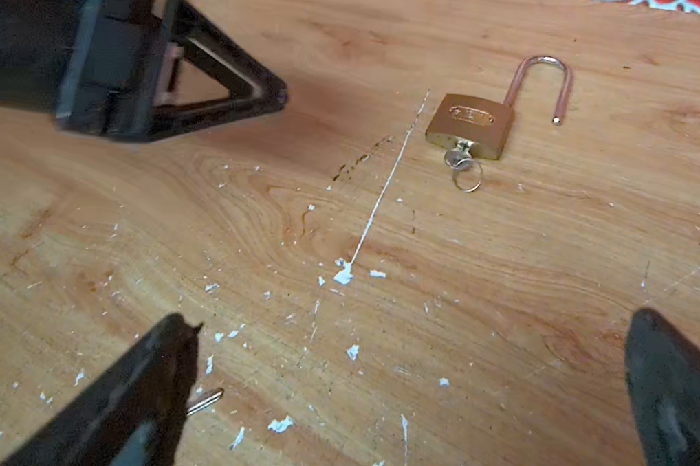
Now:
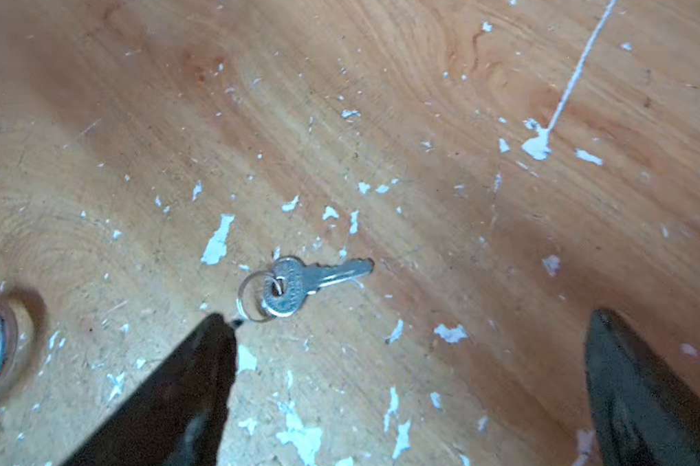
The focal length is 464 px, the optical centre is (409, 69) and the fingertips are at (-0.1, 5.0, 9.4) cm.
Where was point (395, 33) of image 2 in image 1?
[247, 224]
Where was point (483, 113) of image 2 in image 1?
[307, 263]
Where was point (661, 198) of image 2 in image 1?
[423, 287]
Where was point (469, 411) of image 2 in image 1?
out of view
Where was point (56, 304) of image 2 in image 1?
out of view
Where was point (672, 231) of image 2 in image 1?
[430, 306]
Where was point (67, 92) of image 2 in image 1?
out of view
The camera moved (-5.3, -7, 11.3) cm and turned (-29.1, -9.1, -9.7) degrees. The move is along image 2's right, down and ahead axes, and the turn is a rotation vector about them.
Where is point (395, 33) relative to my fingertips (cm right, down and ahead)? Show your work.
Match in image 1: (247, 224)
Lens distortion: small, but non-square pixels can throw off triangulation
Estimated depth: about 22.9 cm
Right of the camera = (x - centre x) * depth / focal length = (395 - 409) * 22.9 / 464 = -0.7 cm
Down from the camera = (y - centre y) * depth / focal length = (33 - 69) * 22.9 / 464 = -1.8 cm
Offset = (right, down, depth) - fingertips = (-0.7, -1.8, 22.9) - (-0.1, 5.0, 9.4) = (-0.6, -6.8, 13.5) cm
Between the fingers? no
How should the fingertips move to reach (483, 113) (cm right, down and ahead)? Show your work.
Match in image 1: (307, 263)
Lens distortion: small, but non-square pixels can throw off triangulation
Estimated depth: about 20.6 cm
Right of the camera = (x - centre x) * depth / focal length = (483 - 409) * 20.6 / 464 = 3.3 cm
Down from the camera = (y - centre y) * depth / focal length = (113 - 69) * 20.6 / 464 = 2.0 cm
Offset = (right, down, depth) - fingertips = (3.3, 2.0, 20.6) - (-0.1, 5.0, 9.4) = (3.4, -3.0, 11.2) cm
Between the fingers? no
